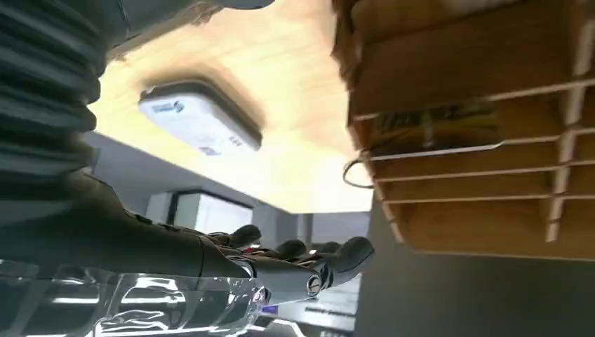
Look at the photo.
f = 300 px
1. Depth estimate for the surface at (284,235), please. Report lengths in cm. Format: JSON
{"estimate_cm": 163.3}
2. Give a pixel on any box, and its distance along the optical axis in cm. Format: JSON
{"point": [484, 126], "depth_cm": 12.8}
